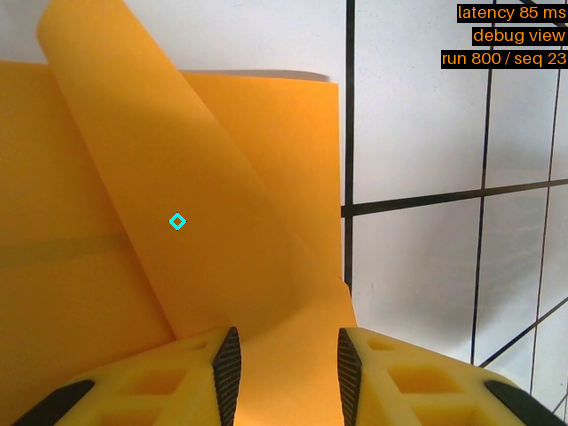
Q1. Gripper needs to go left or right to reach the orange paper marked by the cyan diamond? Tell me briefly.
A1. I'd say left.

